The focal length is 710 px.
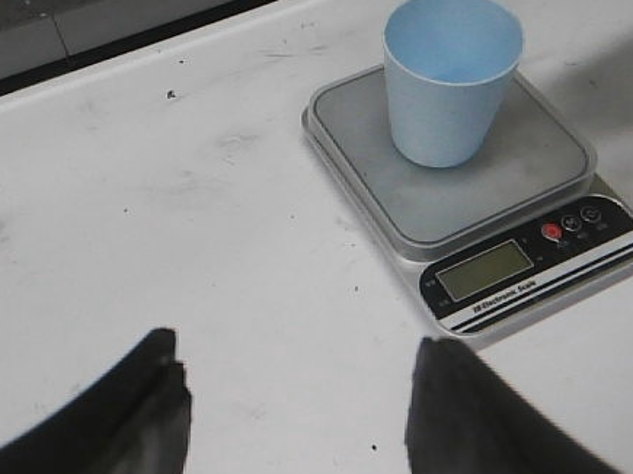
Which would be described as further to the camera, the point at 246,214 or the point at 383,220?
the point at 246,214

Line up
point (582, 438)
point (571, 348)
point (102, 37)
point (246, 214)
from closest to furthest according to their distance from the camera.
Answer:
point (582, 438) → point (571, 348) → point (246, 214) → point (102, 37)

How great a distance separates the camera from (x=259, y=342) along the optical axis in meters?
0.416

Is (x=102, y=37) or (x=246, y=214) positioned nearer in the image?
(x=246, y=214)

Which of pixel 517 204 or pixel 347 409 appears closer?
pixel 347 409

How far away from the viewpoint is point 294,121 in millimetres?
515

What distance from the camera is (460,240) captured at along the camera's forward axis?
0.416 m

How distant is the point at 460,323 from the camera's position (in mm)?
397

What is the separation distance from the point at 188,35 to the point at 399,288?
11.13 inches

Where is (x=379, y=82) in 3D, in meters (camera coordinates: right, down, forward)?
(0.042, -0.105, 0.480)

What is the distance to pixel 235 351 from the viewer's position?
414 mm

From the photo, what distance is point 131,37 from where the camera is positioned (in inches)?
22.27

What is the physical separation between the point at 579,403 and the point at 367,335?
0.120m

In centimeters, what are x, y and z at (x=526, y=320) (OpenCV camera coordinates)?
(12.1, 4.8, 41.7)

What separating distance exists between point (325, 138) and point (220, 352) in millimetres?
151

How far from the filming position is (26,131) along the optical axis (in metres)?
0.515

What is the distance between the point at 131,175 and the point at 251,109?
100mm

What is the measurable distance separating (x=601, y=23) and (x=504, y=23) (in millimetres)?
217

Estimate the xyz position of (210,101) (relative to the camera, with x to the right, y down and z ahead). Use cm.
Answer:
(-7.9, -10.1, 52.9)

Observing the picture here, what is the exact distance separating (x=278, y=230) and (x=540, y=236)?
161mm

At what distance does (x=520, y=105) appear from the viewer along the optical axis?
466mm

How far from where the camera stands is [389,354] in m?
0.410

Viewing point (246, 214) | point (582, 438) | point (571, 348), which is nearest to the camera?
point (582, 438)
